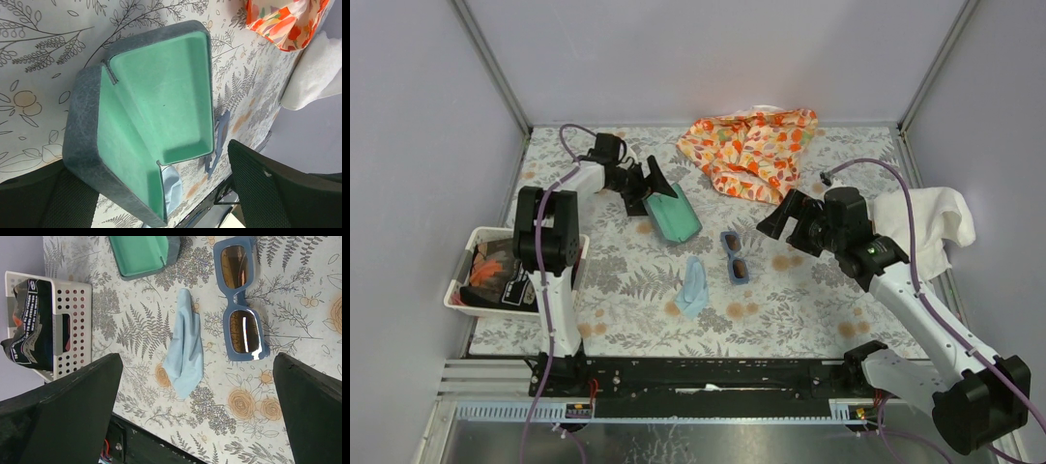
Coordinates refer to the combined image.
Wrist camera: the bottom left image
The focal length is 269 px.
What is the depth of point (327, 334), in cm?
27.2
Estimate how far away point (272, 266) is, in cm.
30.4
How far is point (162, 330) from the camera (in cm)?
43.1
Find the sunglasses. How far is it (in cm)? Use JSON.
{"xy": [240, 301], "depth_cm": 31.5}
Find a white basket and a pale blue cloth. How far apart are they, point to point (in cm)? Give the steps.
White basket: pixel (72, 323), depth ≈ 53.3 cm
Pale blue cloth: pixel (185, 355), depth ≈ 38.6 cm
Difference across the image ≈ 23.7 cm
Depth difference = 53.3 - 38.6 = 14.7 cm
Distance = √(difference across the image² + depth difference²) = √(23.7² + 14.7²) = 27.9 cm
